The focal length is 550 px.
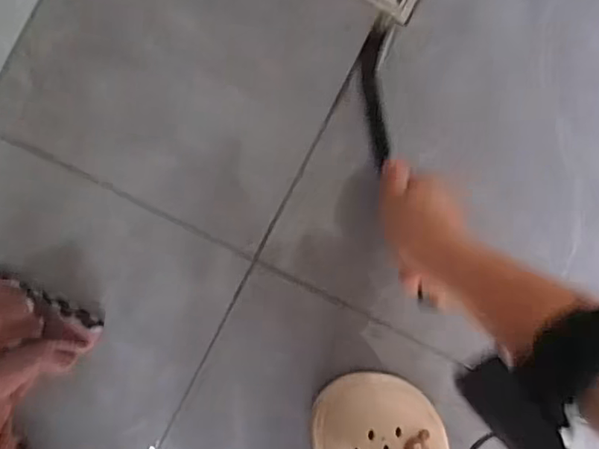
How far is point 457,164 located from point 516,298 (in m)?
0.170

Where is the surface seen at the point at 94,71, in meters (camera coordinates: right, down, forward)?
(-0.163, -0.122, 0.416)

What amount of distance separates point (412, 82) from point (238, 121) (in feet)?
0.488

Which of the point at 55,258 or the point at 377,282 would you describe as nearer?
the point at 55,258

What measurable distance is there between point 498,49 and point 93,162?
1.173ft

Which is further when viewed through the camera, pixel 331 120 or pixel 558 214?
pixel 558 214

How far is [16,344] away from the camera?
0.403 metres

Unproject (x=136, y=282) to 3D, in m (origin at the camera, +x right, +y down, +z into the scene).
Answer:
(-0.133, 0.046, 0.439)

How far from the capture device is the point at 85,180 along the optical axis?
0.426 metres

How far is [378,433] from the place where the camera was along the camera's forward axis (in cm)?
44.4

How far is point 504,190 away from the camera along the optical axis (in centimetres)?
48.7

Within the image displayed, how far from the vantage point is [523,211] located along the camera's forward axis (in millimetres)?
491

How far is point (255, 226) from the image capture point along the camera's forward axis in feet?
1.485

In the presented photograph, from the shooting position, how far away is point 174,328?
44.7 cm

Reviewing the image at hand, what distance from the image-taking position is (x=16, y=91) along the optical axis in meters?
0.402

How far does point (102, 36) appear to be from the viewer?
1.354 feet

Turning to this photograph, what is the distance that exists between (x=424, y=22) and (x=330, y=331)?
27.4cm

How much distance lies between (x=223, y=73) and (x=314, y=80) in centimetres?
7.5

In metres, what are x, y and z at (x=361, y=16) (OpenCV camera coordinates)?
(0.050, -0.173, 0.447)

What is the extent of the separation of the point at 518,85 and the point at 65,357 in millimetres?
442
